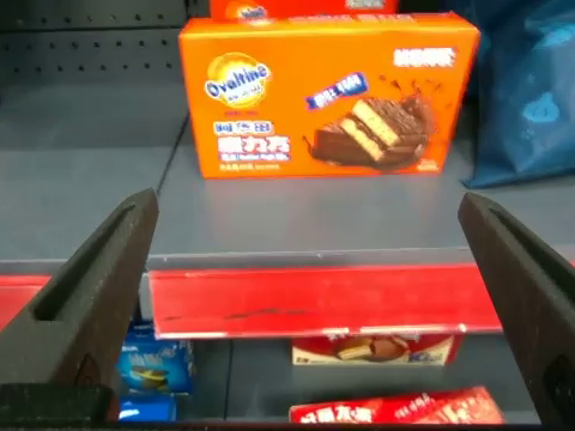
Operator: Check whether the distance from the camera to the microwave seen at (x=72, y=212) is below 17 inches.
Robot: microwave not found
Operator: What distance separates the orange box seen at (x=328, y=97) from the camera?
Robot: 10.0 inches
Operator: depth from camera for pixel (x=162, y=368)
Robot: 21.3 inches
